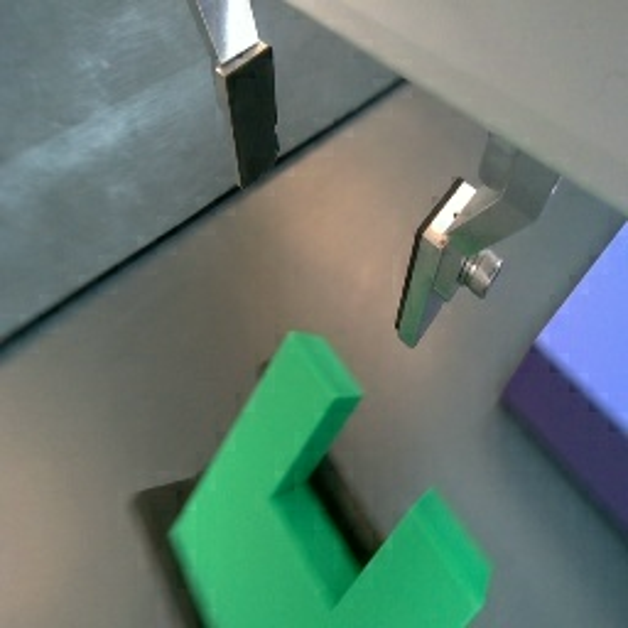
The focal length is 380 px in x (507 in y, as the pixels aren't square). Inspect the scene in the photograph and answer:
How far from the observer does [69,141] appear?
0.277m

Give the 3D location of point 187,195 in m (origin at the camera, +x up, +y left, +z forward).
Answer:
(0.073, 0.098, 0.313)

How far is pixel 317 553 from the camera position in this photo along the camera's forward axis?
0.524ft

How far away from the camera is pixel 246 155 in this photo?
163mm

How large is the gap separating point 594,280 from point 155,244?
30.8 centimetres

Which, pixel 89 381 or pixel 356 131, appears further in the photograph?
pixel 356 131

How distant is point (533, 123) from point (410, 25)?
0.027 m

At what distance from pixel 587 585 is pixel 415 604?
0.466 ft

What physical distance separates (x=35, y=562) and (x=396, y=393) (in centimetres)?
22.2

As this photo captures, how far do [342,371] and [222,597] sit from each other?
92 millimetres

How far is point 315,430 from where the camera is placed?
15.4 cm

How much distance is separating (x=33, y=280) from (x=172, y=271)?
0.311 ft

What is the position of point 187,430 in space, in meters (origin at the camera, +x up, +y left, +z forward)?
(-0.056, 0.076, 0.242)

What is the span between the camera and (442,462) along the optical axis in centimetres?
23.3

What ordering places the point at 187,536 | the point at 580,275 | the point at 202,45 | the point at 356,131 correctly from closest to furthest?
the point at 187,536 < the point at 580,275 < the point at 202,45 < the point at 356,131

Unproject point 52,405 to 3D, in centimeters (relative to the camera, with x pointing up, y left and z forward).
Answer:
(-4.6, 16.7, 24.9)

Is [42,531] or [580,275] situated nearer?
[42,531]

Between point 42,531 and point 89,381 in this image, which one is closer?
point 42,531

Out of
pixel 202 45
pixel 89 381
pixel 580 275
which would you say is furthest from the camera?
pixel 202 45

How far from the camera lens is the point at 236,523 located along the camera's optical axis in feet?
0.549

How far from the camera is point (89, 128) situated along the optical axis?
0.282m

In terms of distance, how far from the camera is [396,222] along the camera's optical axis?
32.1 cm

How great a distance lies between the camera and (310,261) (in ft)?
0.993
